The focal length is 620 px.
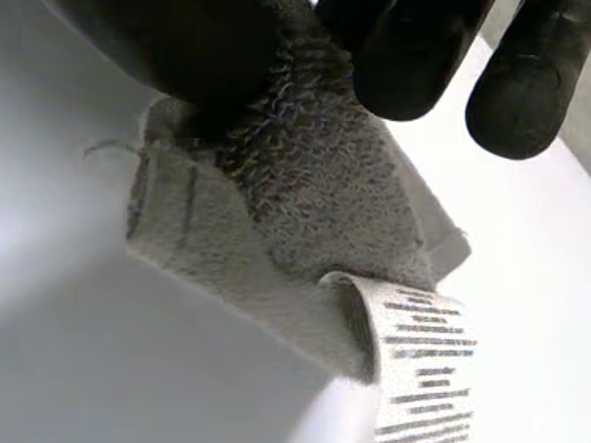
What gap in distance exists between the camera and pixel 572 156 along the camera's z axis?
0.683m

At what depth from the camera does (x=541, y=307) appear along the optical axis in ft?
1.553

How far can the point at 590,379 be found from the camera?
46.2cm

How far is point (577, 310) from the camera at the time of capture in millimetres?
504

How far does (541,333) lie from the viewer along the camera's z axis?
1.487 ft

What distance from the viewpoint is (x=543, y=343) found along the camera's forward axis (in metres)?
0.448

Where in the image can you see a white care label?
[417,393]

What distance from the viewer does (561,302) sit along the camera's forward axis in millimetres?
494

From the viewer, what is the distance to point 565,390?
0.434 meters
